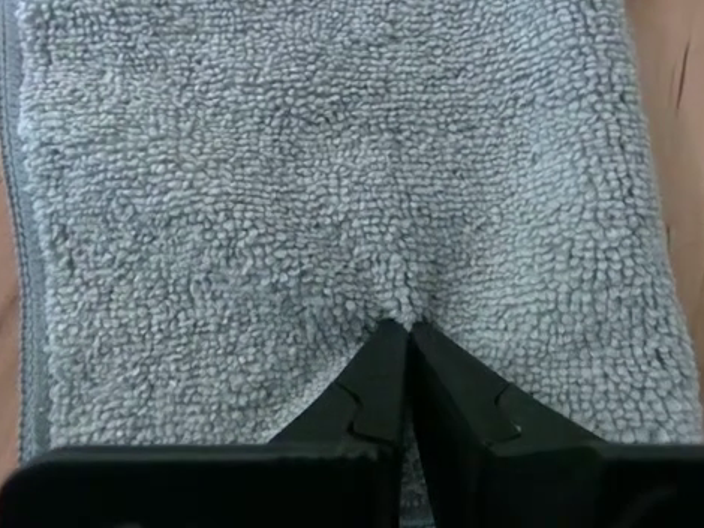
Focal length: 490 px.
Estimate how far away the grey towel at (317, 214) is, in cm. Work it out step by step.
True size ~ 13.0 cm
Endpoints: (15, 222), (656, 207)
Size in the image = sqrt((656 - 15)**2 + (222 - 207)**2) = 641 px
Distance from the camera = focal length * true size / size in the image = 490 * 13.0 / 641 = 9.9 cm
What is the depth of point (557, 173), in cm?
10.0
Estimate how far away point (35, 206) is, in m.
0.099
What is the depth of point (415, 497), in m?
0.092
